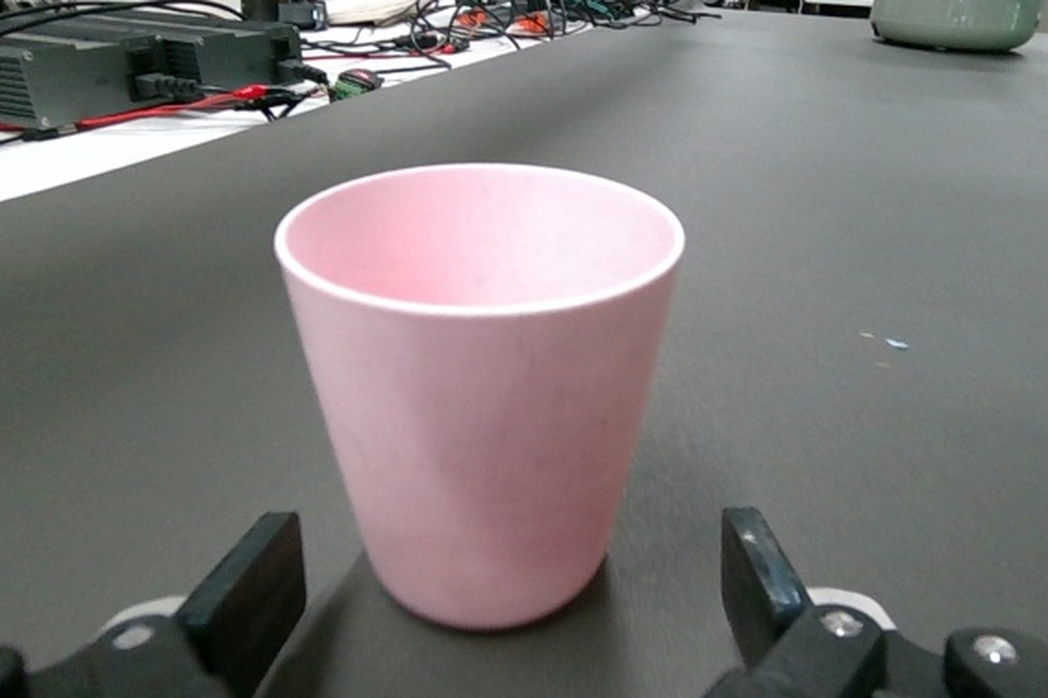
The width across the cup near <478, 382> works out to 6.5 centimeters.
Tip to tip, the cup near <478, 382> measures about 9.9 centimeters.
